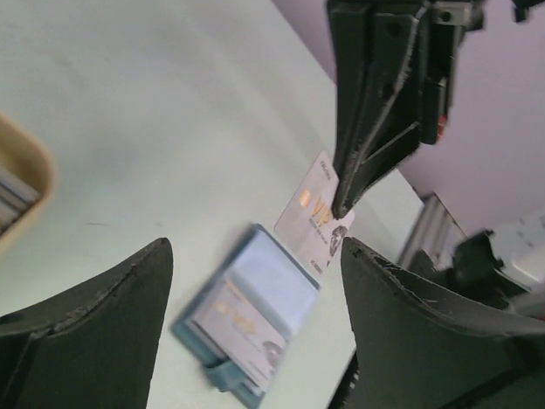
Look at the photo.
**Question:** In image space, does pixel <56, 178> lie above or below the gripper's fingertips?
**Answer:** above

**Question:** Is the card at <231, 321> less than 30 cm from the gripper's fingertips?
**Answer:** yes

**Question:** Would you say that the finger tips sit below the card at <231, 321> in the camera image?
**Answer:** no

